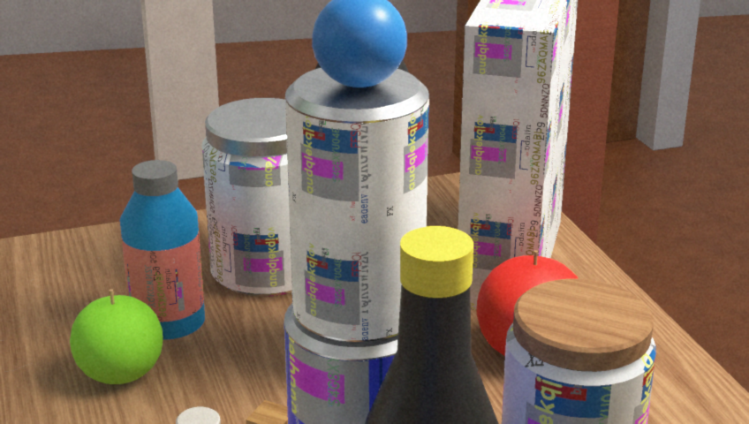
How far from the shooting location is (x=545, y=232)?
888 millimetres

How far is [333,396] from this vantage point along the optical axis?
59.6 centimetres

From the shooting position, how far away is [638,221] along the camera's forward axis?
117.35 inches

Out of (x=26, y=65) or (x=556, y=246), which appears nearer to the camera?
(x=556, y=246)

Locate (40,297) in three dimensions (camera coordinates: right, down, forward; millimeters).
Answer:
(-249, 64, 908)

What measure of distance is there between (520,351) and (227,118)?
12.83 inches

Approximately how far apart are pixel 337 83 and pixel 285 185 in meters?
0.311

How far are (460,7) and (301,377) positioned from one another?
8.557 feet

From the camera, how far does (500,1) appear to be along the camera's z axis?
2.759 ft

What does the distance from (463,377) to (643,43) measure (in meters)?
2.912

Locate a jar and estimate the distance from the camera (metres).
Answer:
[248, 196], 0.865 metres

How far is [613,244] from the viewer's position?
2876 millimetres

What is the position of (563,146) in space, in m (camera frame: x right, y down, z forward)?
(0.147, -0.051, 0.952)

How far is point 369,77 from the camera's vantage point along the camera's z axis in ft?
1.770

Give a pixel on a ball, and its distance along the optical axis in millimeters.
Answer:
[359, 41], 529 millimeters

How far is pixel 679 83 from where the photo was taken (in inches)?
129.13

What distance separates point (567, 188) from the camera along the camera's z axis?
2.150m

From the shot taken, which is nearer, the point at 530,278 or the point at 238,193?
the point at 530,278

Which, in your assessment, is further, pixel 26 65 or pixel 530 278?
pixel 26 65
